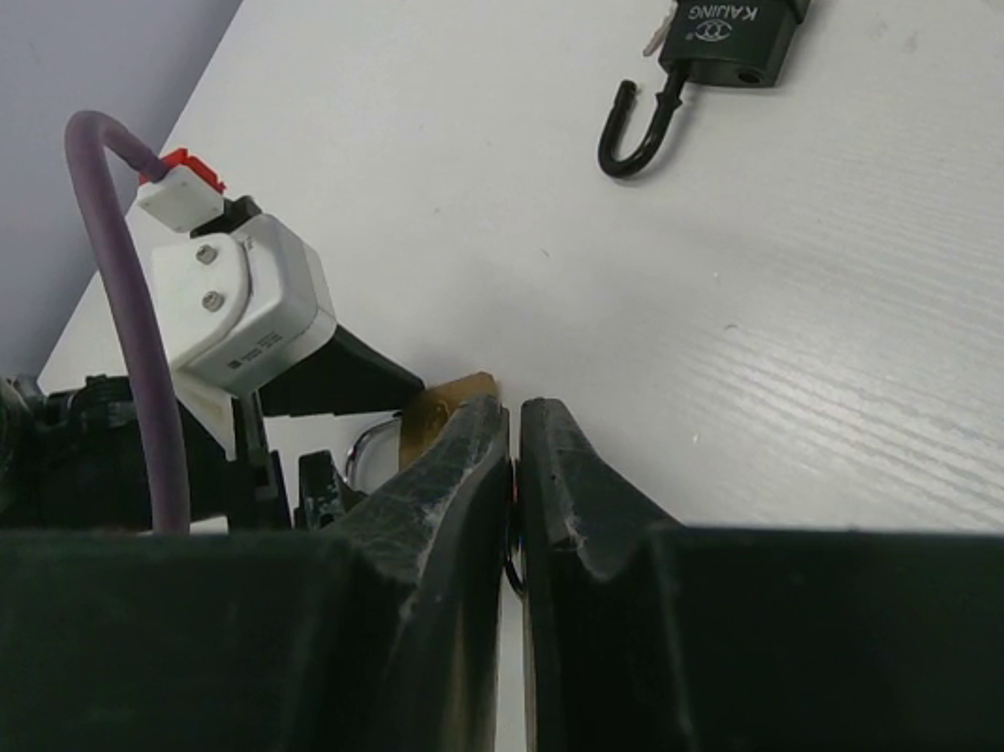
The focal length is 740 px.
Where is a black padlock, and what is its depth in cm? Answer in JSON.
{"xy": [743, 0], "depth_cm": 31.4}
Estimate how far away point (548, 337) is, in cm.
35.0
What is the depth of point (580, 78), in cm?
39.6
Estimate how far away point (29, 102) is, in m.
0.650
